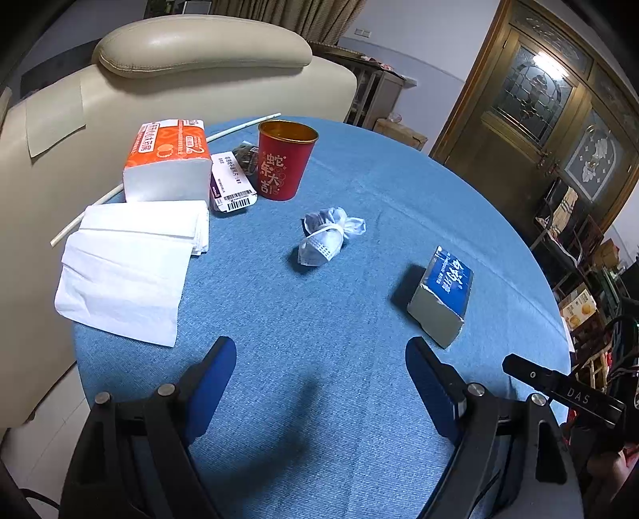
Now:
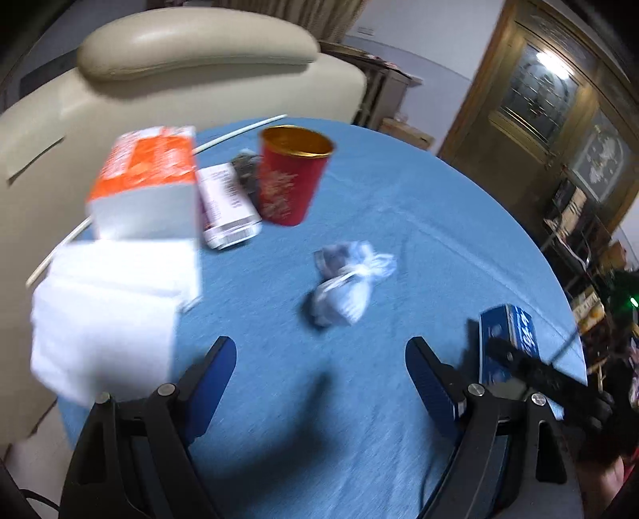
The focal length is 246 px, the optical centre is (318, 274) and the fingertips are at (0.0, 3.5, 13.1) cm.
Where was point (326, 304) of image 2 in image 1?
[306, 251]
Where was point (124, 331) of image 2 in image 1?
[146, 265]
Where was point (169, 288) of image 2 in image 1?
[185, 233]
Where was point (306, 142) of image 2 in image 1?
[295, 131]
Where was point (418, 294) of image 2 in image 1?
[388, 256]
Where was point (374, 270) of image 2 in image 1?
[348, 229]
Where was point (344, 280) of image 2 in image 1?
[320, 232]
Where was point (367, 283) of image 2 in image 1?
[339, 234]
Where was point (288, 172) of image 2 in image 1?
[279, 155]
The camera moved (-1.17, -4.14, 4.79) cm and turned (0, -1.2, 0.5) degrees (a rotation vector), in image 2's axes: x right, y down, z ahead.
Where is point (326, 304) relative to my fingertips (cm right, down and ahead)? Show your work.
Match in image 1: (306, 251)
Lens distortion: small
Without the rotation = (306, 251) rotated by (0, 1.2, -0.5) degrees = (311, 251)
Disparity in y = 251 − 304 = -53 px
Pixels from centre = 251 − 274 = -23 px
Depth = (focal length × move down − pixels from centre × move ahead) / disparity = (246 × (-4.14) − (-23) × 4.79) / (-53) = (-1018.44 − (-110.17)) / (-53) = -908.27 / (-53) = 17.1 cm
Right of the camera = (x − centre x) × depth / focal length = (326 − 318) × 17.1 / 246 = 0.6 cm
Down from the camera = (y − centre y) × depth / focal length = (304 − 274) × 17.1 / 246 = 2.1 cm
From the fingertips = (right, down, depth) − fingertips = (0.6, 2.1, 17.1) − (0.0, 3.5, 13.1) = (0.6, -1.4, 4.0) cm
Between the fingers? no
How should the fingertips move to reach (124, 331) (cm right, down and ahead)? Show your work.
Match in image 1: (146, 265)
Lens distortion: too large to triangulate
Estimated depth ≈ 11.1 cm
Right of the camera ≈ -11.7 cm
Down from the camera ≈ 3.4 cm
From the fingertips = (right, down, depth) − fingertips = (-11.7, 3.4, 11.1) − (0.0, 3.5, 13.1) = (-11.7, -0.1, -2.0) cm
Between the fingers? no
